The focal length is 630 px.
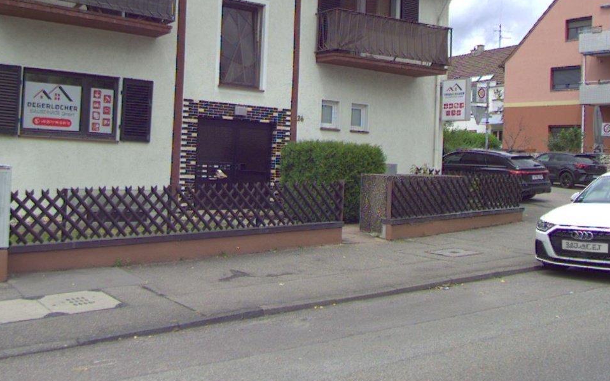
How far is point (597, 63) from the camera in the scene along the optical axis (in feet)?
127

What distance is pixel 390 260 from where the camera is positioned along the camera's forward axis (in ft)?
30.8

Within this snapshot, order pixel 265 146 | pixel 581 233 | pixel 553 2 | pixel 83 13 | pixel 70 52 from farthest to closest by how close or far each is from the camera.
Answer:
pixel 553 2 > pixel 265 146 > pixel 70 52 > pixel 83 13 > pixel 581 233

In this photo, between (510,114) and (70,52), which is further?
(510,114)

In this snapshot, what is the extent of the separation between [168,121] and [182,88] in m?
0.79

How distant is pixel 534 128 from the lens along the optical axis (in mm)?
41466

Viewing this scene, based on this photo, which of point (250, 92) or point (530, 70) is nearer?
point (250, 92)

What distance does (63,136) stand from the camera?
1171cm

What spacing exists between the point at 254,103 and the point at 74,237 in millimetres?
5745

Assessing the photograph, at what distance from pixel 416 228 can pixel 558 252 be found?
3.63 meters

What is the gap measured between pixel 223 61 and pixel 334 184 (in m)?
4.65

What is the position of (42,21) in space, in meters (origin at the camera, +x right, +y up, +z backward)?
(-5.04, 3.10, -11.27)

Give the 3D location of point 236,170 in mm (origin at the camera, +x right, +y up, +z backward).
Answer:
(-1616, 451, -14525)

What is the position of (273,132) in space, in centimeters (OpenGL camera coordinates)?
(-75, 131, -1485)

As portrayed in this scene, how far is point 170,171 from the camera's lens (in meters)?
13.2

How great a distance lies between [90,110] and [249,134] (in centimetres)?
427

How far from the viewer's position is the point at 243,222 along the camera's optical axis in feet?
40.4

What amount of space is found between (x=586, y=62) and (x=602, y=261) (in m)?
34.0

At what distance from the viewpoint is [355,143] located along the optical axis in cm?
1377

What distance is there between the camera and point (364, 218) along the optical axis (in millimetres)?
12466

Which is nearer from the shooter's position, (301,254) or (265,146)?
(301,254)

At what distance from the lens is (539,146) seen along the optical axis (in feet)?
135

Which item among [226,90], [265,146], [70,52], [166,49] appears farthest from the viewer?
[265,146]
